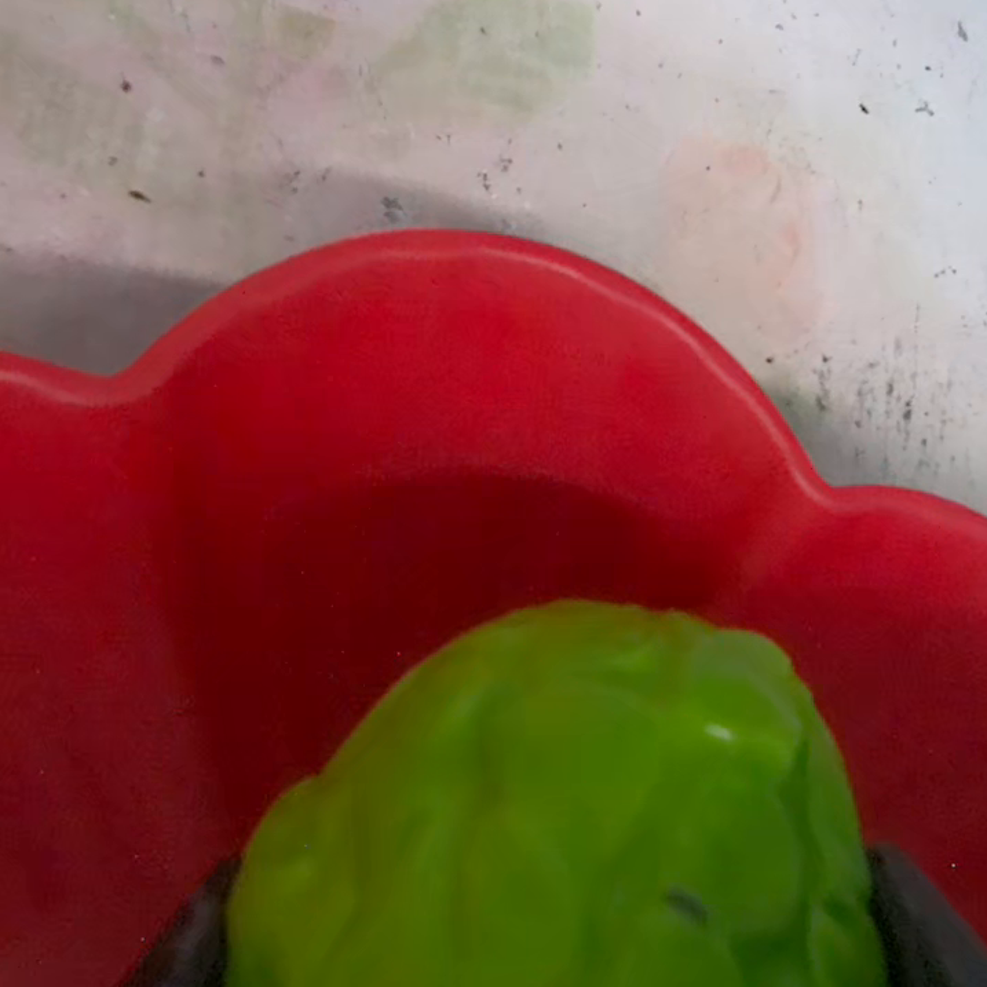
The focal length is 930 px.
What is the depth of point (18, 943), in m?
0.109
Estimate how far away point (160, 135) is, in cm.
15.7
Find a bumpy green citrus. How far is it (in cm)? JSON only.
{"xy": [548, 766], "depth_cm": 7.0}
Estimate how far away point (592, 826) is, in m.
0.068
